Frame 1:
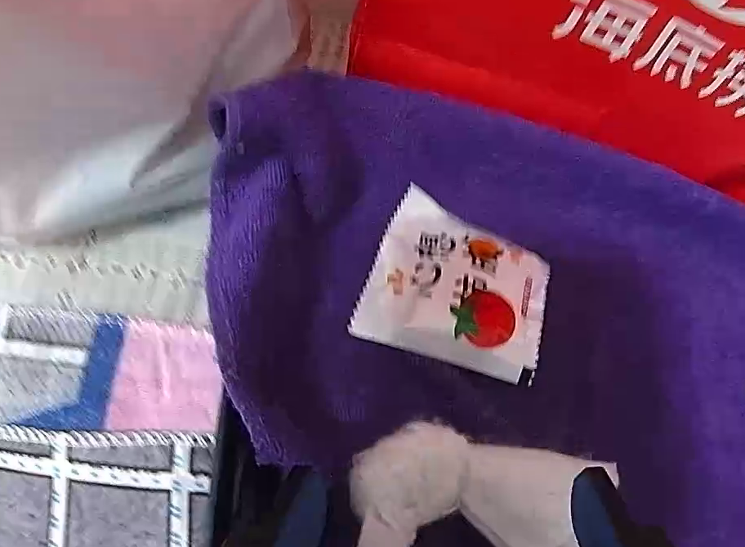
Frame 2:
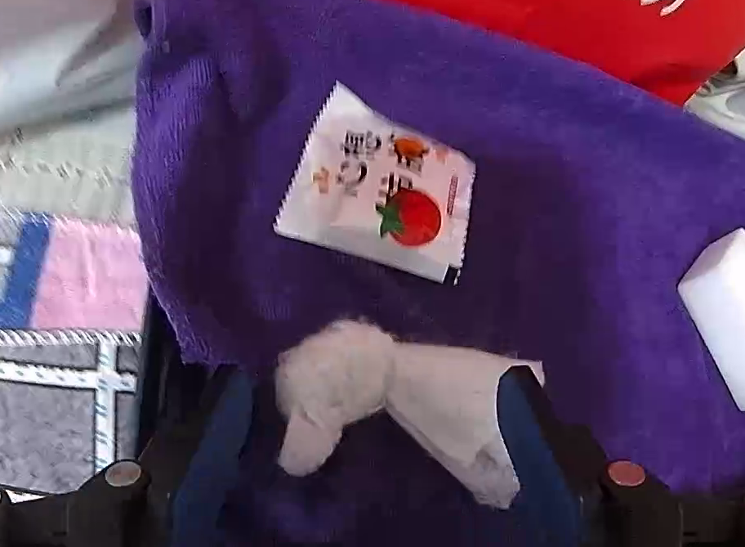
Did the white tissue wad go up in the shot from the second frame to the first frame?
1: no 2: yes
1
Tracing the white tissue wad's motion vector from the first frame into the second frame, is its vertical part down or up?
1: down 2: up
2
